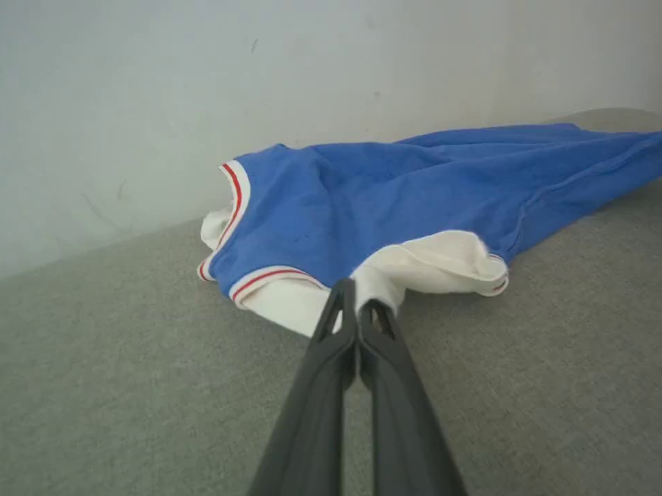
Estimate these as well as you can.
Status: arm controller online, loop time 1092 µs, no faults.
Give me the range from the camera to the point at column 361, row 430.
I'd estimate 0.159 metres.
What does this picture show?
It shows a dark gripper at a blue and white piece of clothing lying on a grey surface.
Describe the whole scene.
A blue garment with white sections and red-and-white trim lies crumpled on a grey surface beside a pale wall. Dark gripper fingers reach in from the bottom of the view, with their tips at a white part of the fabric.
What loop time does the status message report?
1092 µs
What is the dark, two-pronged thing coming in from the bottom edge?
It is a gripper.
What's the z-distance of the pale wall at column 205, row 89 from the camera?
The camera is 0.415 metres from the pale wall at column 205, row 89.
distance camera the point at column 476, row 126
Close to 0.580 metres.
